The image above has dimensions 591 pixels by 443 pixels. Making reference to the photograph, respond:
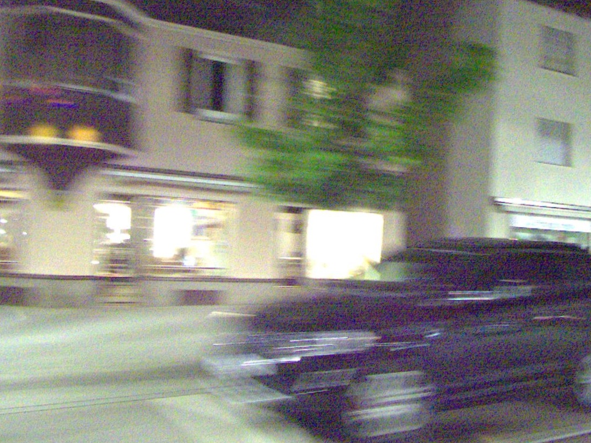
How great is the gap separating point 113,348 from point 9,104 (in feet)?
23.7

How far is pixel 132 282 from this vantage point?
1388 centimetres

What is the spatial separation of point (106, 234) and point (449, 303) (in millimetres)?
10476

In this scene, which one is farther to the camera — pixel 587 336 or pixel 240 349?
pixel 587 336

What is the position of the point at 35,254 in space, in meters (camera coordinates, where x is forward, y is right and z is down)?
(12.75, -5.81, 0.70)

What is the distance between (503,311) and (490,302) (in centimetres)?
15

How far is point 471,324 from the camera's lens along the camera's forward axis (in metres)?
5.00

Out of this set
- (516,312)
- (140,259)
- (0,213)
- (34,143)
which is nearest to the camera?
(516,312)

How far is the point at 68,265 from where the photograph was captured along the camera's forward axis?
42.0ft

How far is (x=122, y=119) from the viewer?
13.0 meters

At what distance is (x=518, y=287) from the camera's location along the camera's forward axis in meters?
5.44

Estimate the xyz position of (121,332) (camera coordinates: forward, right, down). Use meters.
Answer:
(8.68, -2.65, 1.62)

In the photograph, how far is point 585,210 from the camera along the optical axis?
20219 millimetres

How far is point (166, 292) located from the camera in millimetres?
13709

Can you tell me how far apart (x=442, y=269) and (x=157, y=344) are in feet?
14.2

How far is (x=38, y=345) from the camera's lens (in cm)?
736

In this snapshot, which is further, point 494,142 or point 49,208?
point 494,142

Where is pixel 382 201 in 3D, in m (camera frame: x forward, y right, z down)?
(7.91, 1.16, -0.25)

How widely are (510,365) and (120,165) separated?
10.1 meters

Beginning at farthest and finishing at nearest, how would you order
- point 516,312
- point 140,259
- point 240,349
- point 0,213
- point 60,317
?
point 0,213
point 140,259
point 60,317
point 516,312
point 240,349

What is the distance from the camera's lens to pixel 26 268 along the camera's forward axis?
41.7 ft

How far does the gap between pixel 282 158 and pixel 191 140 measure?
7079 mm

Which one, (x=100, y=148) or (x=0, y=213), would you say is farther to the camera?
(x=0, y=213)
